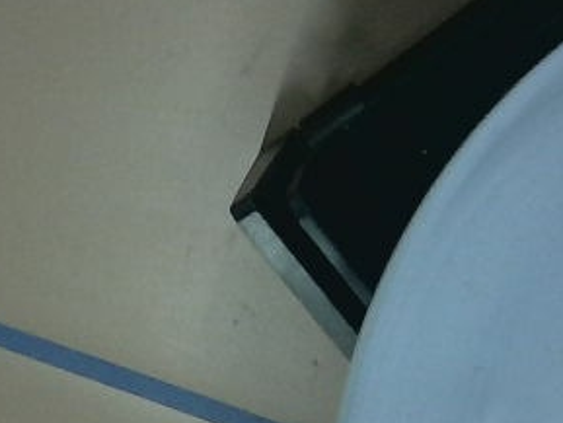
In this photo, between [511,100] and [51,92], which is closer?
[511,100]

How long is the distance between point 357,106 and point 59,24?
10.7cm

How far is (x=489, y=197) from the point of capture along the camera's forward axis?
0.600ft

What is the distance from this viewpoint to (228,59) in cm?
30.4

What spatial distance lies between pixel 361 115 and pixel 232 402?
0.129 meters

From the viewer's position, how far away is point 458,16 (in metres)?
0.287

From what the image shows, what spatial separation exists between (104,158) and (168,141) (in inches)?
0.95

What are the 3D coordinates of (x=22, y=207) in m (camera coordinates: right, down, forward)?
(-0.094, -0.001, 0.325)

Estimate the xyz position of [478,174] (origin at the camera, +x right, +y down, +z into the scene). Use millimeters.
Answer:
(38, -7, 177)

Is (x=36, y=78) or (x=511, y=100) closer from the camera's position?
(x=511, y=100)

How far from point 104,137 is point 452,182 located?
0.566ft

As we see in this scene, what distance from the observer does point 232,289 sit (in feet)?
1.073

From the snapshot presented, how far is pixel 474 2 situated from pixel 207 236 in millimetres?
120

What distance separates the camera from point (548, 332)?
200mm

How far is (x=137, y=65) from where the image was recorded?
307 mm

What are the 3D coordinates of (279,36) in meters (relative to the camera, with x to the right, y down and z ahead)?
(-0.001, -0.058, 0.301)

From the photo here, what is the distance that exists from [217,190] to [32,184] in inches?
2.64

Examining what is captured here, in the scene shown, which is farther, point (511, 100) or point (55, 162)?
point (55, 162)

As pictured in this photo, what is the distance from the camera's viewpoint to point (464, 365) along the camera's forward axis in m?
0.194

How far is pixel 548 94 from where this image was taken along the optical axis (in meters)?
0.175

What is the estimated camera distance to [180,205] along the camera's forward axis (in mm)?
320
